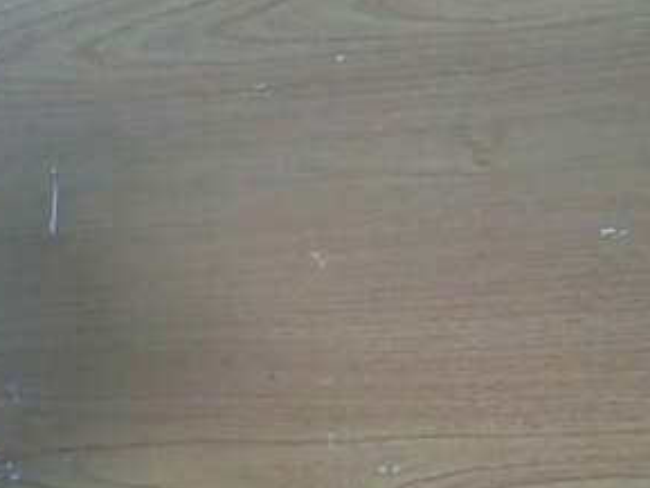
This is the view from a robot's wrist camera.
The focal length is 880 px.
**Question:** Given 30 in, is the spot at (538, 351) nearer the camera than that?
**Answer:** Yes.

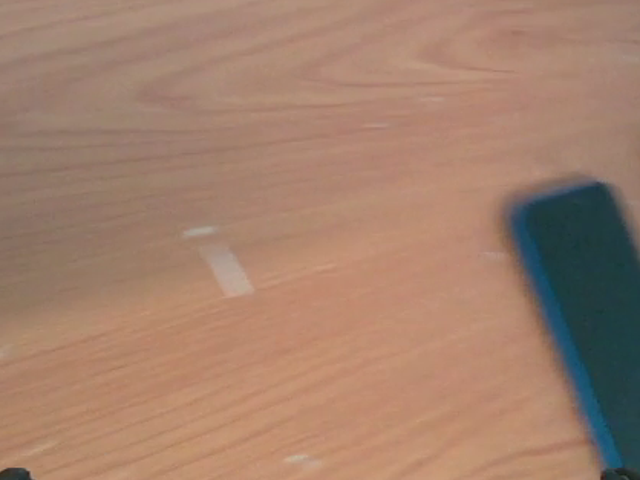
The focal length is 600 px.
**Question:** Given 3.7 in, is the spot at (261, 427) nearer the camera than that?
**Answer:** No.

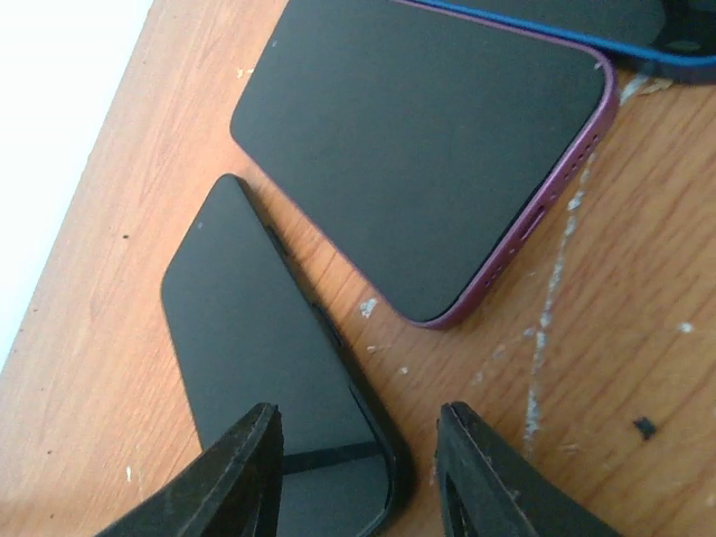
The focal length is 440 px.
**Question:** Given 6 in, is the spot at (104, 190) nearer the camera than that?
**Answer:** No.

